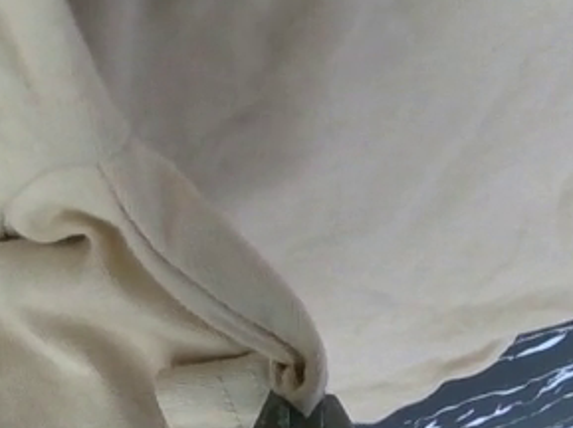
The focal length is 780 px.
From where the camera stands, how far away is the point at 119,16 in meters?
0.165

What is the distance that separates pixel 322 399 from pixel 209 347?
0.241 ft

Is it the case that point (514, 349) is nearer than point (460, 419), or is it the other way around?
point (514, 349)

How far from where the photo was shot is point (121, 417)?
190mm

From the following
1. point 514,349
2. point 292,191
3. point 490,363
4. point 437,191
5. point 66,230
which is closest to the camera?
point 66,230

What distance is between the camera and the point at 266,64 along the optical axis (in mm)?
187

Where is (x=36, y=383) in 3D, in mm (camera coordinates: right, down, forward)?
(-61, 42, 190)

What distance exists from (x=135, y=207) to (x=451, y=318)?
0.562 ft

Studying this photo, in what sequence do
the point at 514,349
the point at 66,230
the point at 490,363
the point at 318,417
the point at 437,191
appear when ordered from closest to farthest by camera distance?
the point at 318,417 → the point at 66,230 → the point at 437,191 → the point at 490,363 → the point at 514,349

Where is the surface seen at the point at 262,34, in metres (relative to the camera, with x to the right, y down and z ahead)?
(-0.005, -0.040, 0.180)

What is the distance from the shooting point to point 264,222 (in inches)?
9.08

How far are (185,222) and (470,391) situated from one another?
271mm

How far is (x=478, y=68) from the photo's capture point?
213mm

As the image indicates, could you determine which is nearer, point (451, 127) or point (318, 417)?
point (318, 417)

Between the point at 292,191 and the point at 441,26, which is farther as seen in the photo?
the point at 292,191

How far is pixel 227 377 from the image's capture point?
0.184 metres

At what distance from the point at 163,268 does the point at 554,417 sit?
381 millimetres

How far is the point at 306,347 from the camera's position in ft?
0.478

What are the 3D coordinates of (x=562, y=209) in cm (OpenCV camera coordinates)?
(9.9, -0.2, 27.7)

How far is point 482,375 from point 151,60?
0.271 metres

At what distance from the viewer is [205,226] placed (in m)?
0.167

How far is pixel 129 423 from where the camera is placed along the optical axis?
0.626 ft

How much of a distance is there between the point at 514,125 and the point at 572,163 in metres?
0.037
